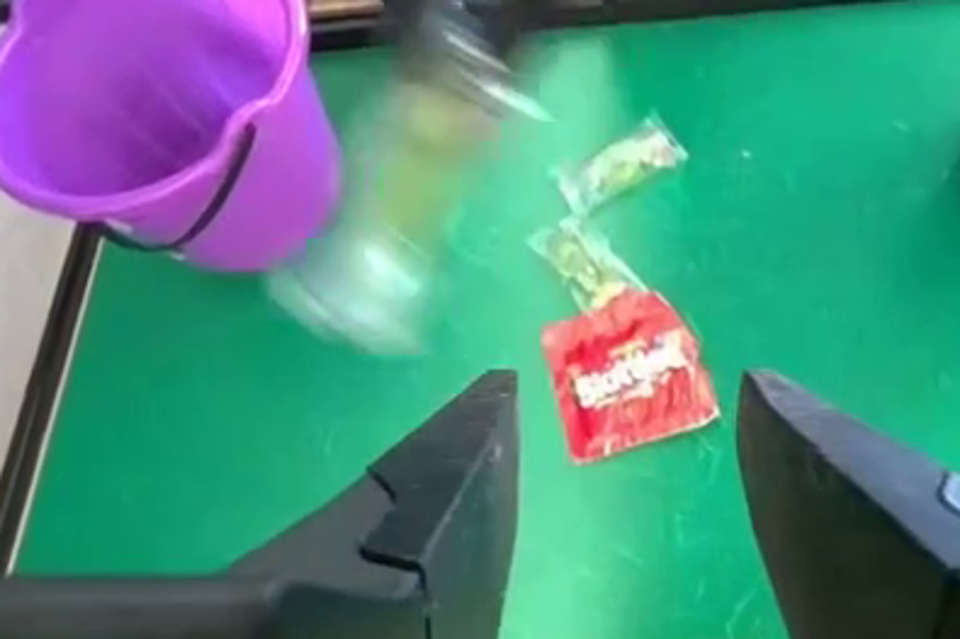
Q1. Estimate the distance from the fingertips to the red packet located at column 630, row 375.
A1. Looks like 306 millimeters.

